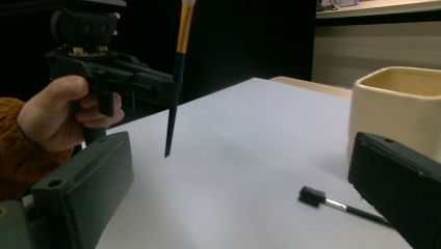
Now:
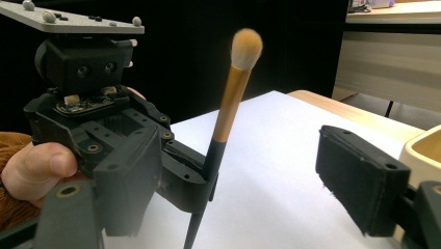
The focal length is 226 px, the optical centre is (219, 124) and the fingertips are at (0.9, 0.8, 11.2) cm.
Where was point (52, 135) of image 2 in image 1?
[67, 70]
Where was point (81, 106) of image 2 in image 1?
[85, 54]
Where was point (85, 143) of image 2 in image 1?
[95, 69]
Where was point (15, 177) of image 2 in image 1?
[33, 113]
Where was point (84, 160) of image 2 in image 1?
[95, 79]
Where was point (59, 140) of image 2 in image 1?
[73, 72]
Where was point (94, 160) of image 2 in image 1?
[102, 78]
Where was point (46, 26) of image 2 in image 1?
out of view
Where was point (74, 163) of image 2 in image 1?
[86, 85]
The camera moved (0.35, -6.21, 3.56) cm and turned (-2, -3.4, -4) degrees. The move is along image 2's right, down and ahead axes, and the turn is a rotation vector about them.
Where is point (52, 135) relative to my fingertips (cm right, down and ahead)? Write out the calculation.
Match in image 1: (67, 70)
Lens distortion: small
With the camera's turn undone = (67, 70) rotated by (2, 3.4, 4) degrees = (89, 54)
Shift in y = 54 - 135 = -81 px
Pixels from centre = 54 - 124 = -70 px
Depth = (focal length * move down - pixels from centre * move ahead) / shift = (226 * (-6.21) - (-70) * 3.56) / (-81) = (-1403.46 - (-249.2)) / (-81) = -1154.26 / (-81) = 14.3 cm
Right of the camera = (x - centre x) * depth / focal length = (52 - 219) * 14.3 / 226 = -10.6 cm
Down from the camera = (y - centre y) * depth / focal length = (135 - 124) * 14.3 / 226 = 0.7 cm
Offset = (right, down, depth) - fingertips = (-10.6, 0.7, 14.3) - (0.9, 0.8, 11.2) = (-11.5, -0.1, 3.1) cm
Would the fingertips close on that exact spot? no
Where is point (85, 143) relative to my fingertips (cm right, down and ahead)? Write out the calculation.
Match in image 1: (95, 69)
Lens distortion: small
With the camera's turn undone = (95, 69) rotated by (2, 3.4, 4) degrees = (115, 54)
Shift in y = 54 - 143 = -89 px
Pixels from centre = 54 - 124 = -70 px
Depth = (focal length * move down - pixels from centre * move ahead) / shift = (226 * (-6.21) - (-70) * 3.56) / (-89) = (-1403.46 - (-249.2)) / (-89) = -1154.26 / (-89) = 13.0 cm
Right of the camera = (x - centre x) * depth / focal length = (85 - 219) * 13.0 / 226 = -7.7 cm
Down from the camera = (y - centre y) * depth / focal length = (143 - 124) * 13.0 / 226 = 1.1 cm
Offset = (right, down, depth) - fingertips = (-7.7, 1.1, 13.0) - (0.9, 0.8, 11.2) = (-8.6, 0.3, 1.8) cm
Would the fingertips close on that exact spot? no
